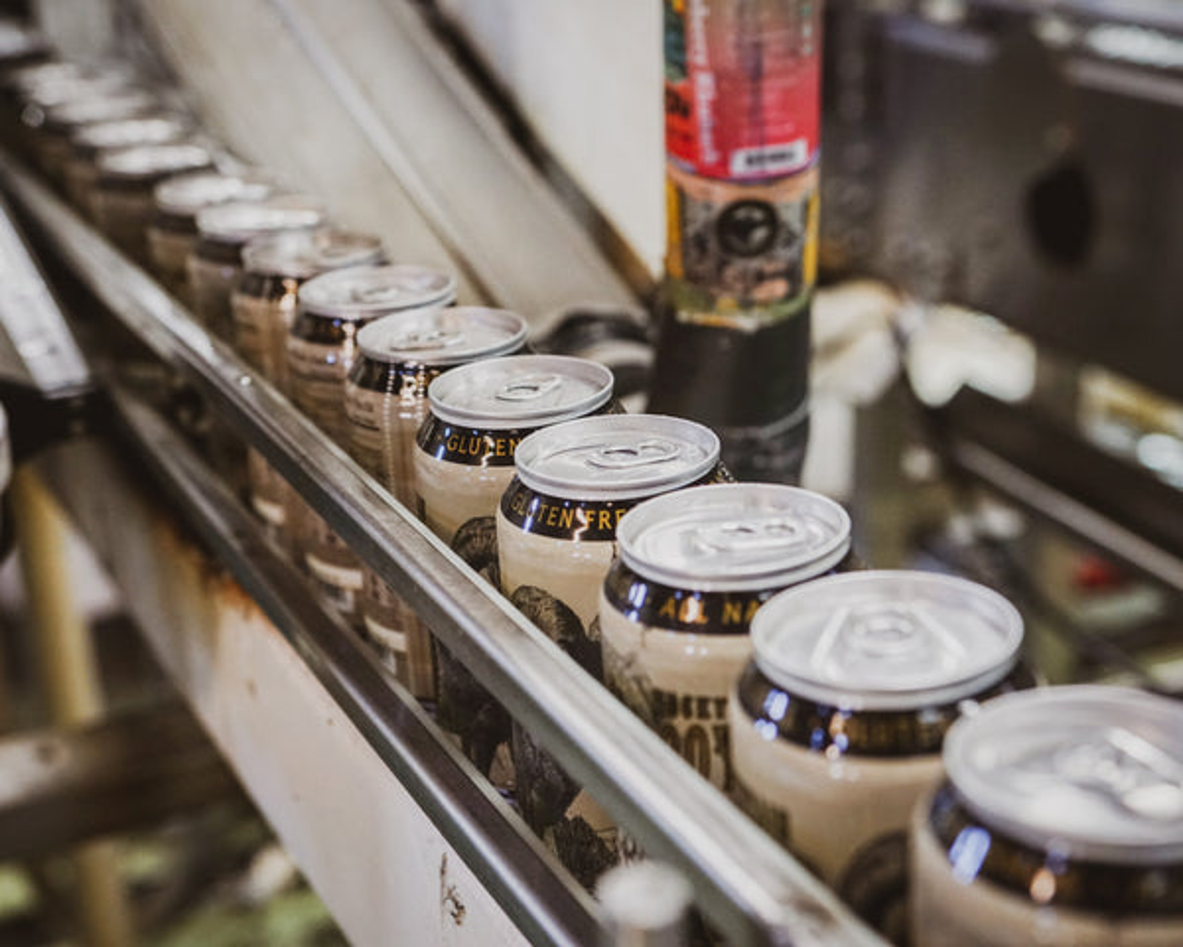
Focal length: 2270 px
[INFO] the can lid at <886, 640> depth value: 47.4 cm.
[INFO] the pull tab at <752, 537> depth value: 52.3 cm.
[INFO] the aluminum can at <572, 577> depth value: 54.1 cm.
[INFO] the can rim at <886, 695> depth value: 45.0 cm.
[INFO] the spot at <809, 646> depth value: 47.5 cm.
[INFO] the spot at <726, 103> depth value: 70.2 cm.
